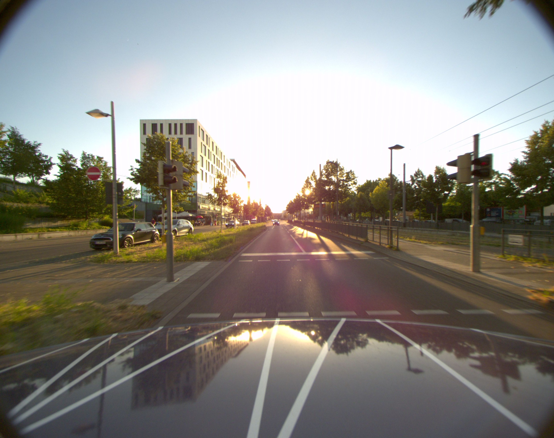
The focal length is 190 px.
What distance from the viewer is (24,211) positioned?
15.6 metres

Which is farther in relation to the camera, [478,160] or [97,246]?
[97,246]

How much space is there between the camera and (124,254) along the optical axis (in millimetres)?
9027

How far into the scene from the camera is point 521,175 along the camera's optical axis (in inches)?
809

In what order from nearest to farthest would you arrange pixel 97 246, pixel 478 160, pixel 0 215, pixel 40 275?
1. pixel 478 160
2. pixel 40 275
3. pixel 97 246
4. pixel 0 215

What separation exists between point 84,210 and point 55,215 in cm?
324

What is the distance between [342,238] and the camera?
1381 cm

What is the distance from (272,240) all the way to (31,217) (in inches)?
811

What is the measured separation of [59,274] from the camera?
6265 mm

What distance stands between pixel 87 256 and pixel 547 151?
37.5 meters

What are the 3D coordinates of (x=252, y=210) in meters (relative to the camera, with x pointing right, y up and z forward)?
(-5.37, 2.31, 40.49)

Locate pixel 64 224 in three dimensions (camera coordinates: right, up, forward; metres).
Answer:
(-20.81, -0.31, 18.91)

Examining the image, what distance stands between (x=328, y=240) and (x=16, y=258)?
16379mm

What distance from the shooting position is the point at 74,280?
5623 millimetres

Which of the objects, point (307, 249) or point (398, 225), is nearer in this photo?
point (307, 249)

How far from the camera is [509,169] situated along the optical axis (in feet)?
69.4

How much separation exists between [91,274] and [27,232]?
51.1 ft

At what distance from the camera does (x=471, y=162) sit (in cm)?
505

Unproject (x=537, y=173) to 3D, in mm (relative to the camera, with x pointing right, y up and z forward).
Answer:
(25775, 4738, 19361)

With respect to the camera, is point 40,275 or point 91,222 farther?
point 91,222

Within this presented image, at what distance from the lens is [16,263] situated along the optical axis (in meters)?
7.79

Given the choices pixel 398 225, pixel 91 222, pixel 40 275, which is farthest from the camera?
pixel 398 225

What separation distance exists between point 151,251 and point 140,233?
2552 mm
